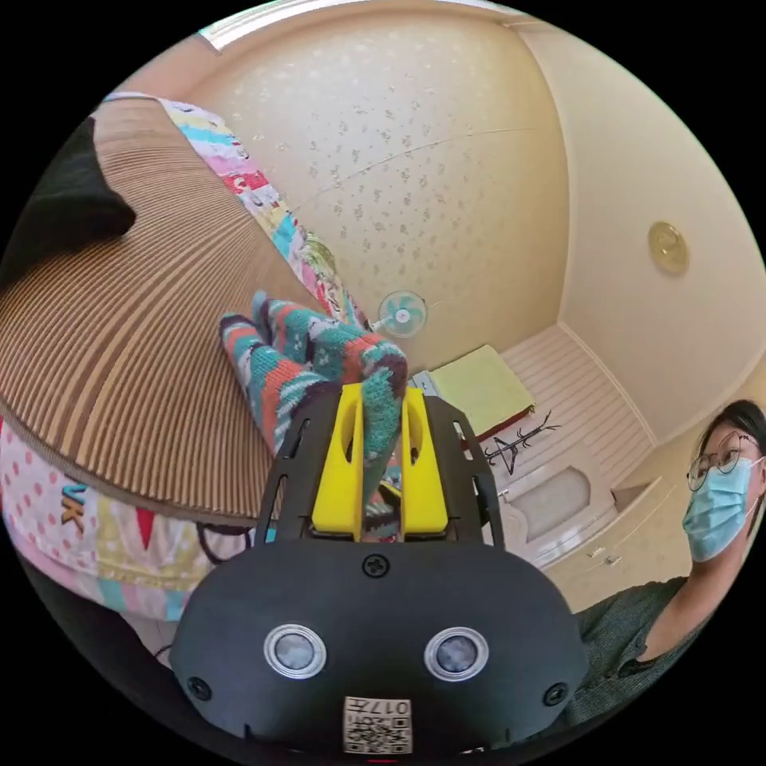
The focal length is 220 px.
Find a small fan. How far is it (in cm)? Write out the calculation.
Pixel: (402, 312)
Opposite edges: (379, 308), (425, 319)
Apparent size = sqrt((425 - 379)^2 + (319 - 308)^2) = 47 px
Actual size ≈ 43.1 cm
Distance = focal length * actual size / apparent size = 220 * 43.1 / 47 = 201.7 cm
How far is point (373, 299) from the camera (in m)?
2.13
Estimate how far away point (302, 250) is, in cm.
124.5
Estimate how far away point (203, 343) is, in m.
0.30
